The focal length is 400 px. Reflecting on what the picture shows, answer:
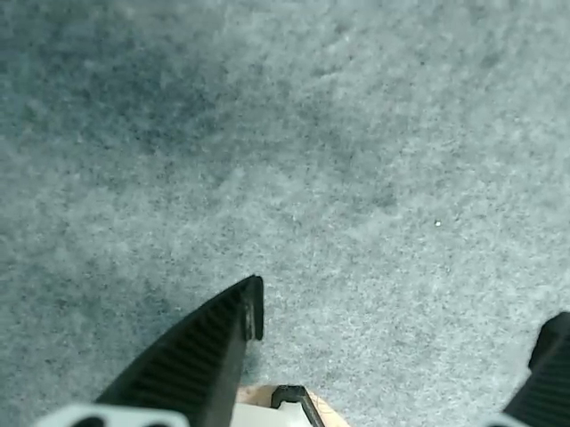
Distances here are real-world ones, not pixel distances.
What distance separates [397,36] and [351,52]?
0.062ft

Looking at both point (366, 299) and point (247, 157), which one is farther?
point (366, 299)

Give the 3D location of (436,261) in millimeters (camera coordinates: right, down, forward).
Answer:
(66, 22, 187)

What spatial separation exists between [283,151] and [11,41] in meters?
0.114

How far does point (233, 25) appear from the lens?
0.154 meters

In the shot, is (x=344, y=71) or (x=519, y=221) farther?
(x=519, y=221)

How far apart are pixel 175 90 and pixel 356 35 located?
0.246 feet

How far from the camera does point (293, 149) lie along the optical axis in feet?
0.556

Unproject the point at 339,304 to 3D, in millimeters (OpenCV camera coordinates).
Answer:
(21, 43, 192)

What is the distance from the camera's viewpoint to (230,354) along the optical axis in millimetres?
100

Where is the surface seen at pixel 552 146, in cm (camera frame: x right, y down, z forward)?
(11.0, -2.9, 17.3)

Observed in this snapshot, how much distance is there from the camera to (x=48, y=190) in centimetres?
17.2

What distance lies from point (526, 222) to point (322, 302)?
10.0 centimetres

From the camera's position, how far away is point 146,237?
0.178m

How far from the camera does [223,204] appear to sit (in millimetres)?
176

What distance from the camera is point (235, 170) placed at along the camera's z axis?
0.563 ft

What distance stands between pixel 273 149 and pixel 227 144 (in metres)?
0.019

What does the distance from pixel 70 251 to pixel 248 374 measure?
10.2cm

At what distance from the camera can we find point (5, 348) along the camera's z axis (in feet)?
0.633

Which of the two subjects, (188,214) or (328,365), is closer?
(188,214)

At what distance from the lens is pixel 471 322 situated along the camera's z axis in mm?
197
